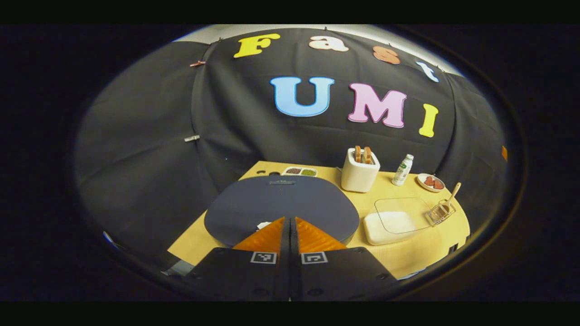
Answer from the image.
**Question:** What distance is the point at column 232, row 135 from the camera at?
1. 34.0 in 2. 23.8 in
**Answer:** 1

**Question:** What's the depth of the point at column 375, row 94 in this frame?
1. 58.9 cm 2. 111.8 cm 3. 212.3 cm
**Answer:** 1

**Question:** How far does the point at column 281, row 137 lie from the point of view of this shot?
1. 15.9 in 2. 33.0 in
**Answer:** 2

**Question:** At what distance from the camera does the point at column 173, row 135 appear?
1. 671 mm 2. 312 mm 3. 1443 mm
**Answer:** 1

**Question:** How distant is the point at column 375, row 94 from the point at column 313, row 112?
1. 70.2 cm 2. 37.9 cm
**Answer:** 2

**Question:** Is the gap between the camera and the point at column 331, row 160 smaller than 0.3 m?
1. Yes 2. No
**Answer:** 2

